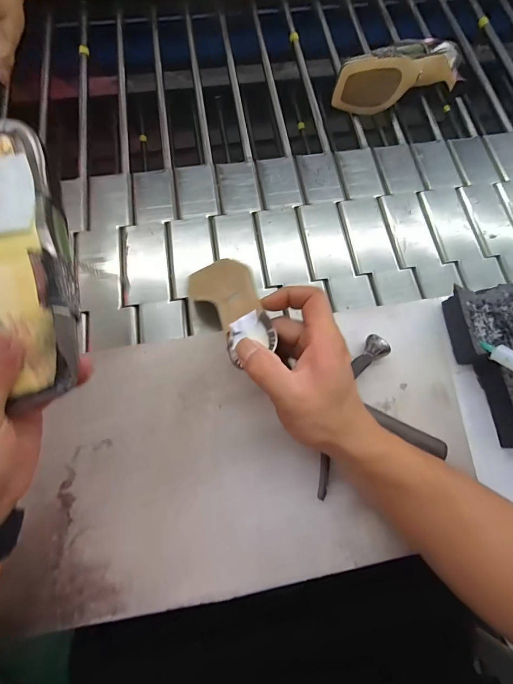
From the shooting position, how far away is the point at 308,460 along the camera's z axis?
1.148 feet

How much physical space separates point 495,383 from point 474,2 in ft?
2.749

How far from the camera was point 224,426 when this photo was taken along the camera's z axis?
13.93 inches

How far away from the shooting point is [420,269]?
1.593 feet

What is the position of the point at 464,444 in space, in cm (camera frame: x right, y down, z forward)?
(21.6, 10.7, 35.8)

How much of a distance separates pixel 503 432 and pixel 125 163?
0.615m

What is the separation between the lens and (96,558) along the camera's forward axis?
309mm

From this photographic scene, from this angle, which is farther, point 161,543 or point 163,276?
point 163,276

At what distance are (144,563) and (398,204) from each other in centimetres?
55.7

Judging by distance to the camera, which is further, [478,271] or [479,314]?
[478,271]

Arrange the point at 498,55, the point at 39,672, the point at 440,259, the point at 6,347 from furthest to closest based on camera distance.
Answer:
the point at 39,672
the point at 498,55
the point at 440,259
the point at 6,347

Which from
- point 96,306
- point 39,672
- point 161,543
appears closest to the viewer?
point 161,543

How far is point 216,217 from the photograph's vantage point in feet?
1.640

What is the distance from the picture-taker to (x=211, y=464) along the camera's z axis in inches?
13.42

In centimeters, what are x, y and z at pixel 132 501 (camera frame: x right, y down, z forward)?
(-11.7, 15.2, 32.6)

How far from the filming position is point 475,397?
14.64 inches

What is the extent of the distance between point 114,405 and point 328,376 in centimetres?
22.7

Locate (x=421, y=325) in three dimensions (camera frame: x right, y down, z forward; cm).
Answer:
(18.9, -1.9, 39.3)

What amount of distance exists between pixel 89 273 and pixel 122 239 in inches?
2.64

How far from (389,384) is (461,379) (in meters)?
0.079

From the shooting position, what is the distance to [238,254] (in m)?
0.483

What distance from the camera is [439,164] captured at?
21.38 inches
